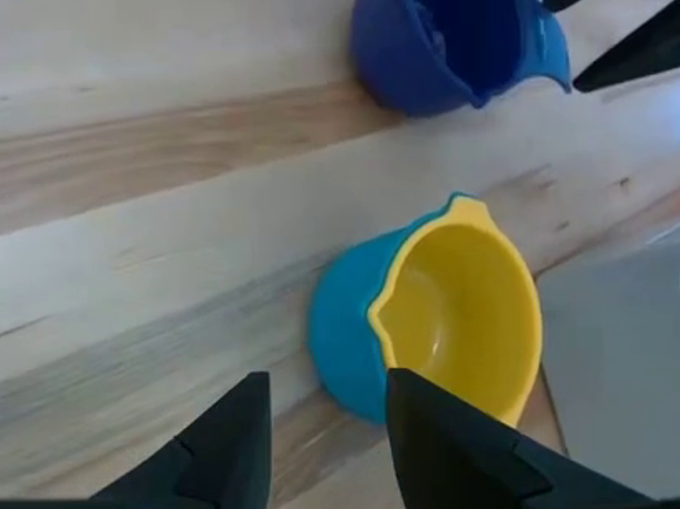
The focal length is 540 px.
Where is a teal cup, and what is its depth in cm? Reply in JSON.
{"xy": [440, 330], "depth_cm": 24.3}
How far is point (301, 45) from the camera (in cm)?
23.4
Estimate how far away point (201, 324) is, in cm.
20.3
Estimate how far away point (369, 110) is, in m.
0.250
